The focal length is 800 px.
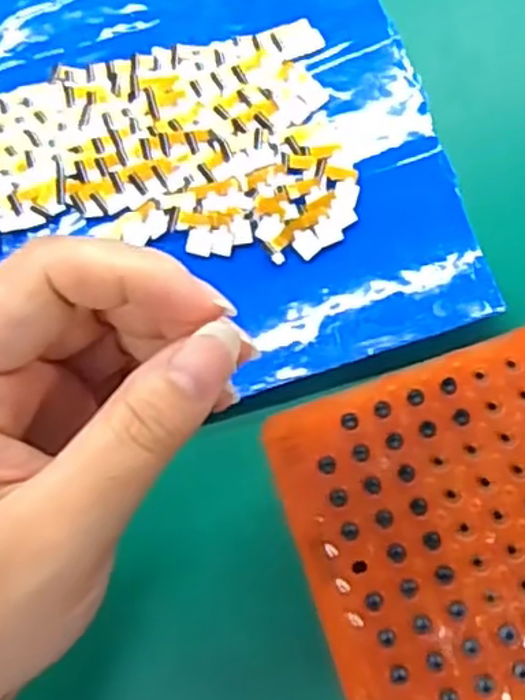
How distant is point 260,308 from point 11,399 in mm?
125

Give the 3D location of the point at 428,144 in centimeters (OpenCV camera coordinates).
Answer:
(6.3, -7.8, 29.3)

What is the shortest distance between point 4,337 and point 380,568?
0.103 m

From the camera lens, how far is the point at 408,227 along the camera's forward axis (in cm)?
28.8

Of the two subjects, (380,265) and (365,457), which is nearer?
(365,457)

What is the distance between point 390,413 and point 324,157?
0.416 ft

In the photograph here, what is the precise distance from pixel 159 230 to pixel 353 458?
0.440 ft

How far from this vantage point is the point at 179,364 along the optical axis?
6.79 inches

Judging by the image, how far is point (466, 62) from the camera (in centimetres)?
29.9

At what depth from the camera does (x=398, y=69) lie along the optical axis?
30.0cm

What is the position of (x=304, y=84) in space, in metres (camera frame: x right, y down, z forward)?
(0.017, -0.103, 0.302)

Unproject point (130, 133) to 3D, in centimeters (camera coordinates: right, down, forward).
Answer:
(-5.0, -8.4, 30.5)

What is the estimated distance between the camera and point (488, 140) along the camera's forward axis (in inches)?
11.44

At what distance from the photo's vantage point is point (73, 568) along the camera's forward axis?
16.6cm

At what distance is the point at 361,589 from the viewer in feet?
0.641

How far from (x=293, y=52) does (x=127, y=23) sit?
0.231 feet

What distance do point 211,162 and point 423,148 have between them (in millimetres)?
80

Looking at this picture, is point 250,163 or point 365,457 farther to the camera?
point 250,163

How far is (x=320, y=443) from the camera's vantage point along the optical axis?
0.675 feet

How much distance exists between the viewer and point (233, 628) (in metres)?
0.274

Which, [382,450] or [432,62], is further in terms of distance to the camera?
[432,62]
